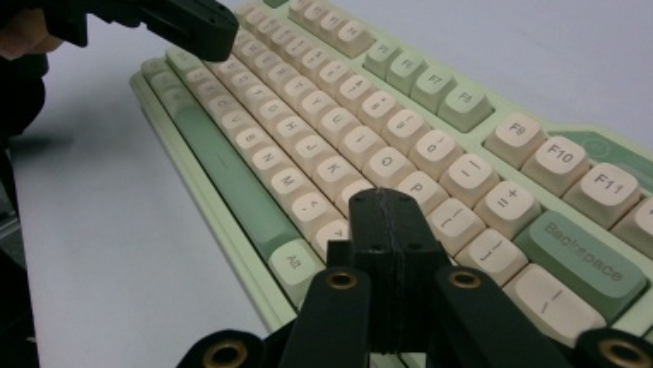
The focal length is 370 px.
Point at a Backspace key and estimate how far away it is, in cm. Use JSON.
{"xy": [583, 261], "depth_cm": 11.7}
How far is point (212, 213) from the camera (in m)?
0.172
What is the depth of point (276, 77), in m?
0.211
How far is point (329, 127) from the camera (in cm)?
17.9
